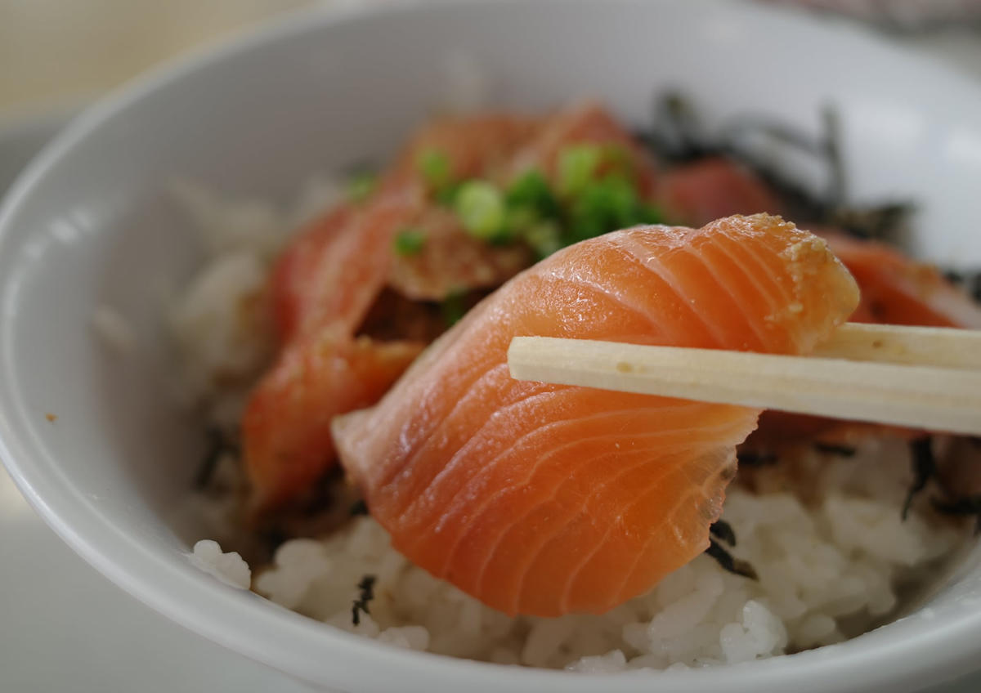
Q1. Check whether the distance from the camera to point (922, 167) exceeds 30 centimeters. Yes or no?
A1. no

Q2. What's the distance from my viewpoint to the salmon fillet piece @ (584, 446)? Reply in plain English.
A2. Roughly 11.0 centimeters.

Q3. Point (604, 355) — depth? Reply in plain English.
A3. I'd say 10.3 centimeters.

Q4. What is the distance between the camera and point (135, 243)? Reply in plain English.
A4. I'd say 15.0 centimeters.

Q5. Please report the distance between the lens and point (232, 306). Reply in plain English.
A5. About 15.7 centimeters.

